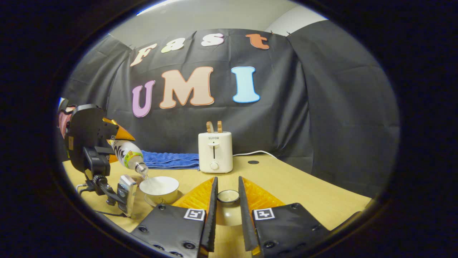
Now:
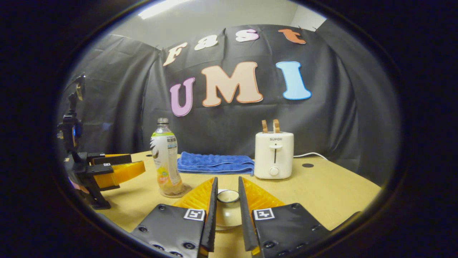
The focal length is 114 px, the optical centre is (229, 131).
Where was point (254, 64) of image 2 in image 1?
[211, 69]
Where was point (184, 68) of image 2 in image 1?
[147, 70]
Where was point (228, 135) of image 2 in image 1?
[181, 135]
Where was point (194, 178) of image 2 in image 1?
[150, 173]
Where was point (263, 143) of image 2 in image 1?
[204, 142]
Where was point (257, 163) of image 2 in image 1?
[200, 159]
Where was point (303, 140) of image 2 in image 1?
[250, 139]
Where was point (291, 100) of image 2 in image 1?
[240, 103]
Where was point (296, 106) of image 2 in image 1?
[244, 109]
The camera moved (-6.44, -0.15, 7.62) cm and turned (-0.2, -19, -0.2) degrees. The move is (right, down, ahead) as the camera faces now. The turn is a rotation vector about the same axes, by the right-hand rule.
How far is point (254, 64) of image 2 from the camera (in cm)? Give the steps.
Match in image 1: (211, 69)
Lens distortion: too large to triangulate
Depth by eye ≈ 61.2 cm
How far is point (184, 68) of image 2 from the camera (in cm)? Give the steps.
Match in image 1: (147, 70)
Lens distortion: too large to triangulate
Depth by eye ≈ 77.1 cm
